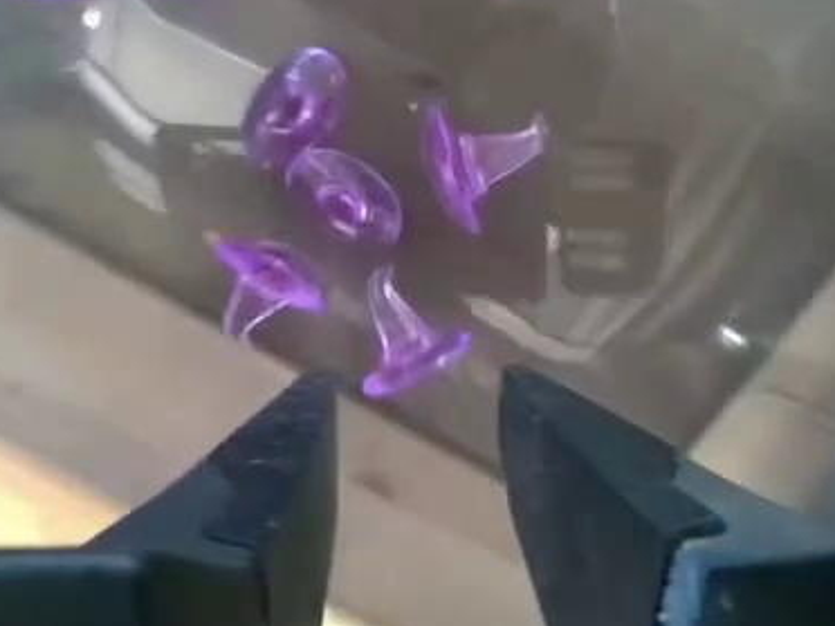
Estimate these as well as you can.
claw tip to the small purple hat-shaped trinket at (297, 102) distance ... 6 centimeters
end effector advance needed to reach the purple cone-shaped trinket at (423, 351) ... 4 centimeters
